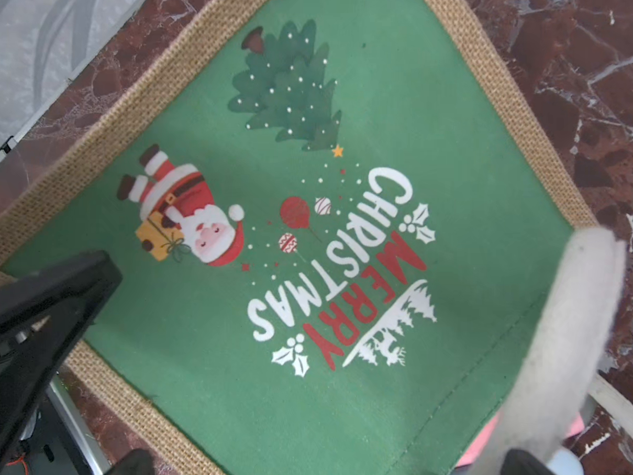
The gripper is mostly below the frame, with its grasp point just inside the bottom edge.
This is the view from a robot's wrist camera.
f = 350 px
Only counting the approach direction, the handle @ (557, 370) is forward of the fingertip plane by 0.018m.
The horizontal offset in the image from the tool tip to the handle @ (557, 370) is 0.068m right.
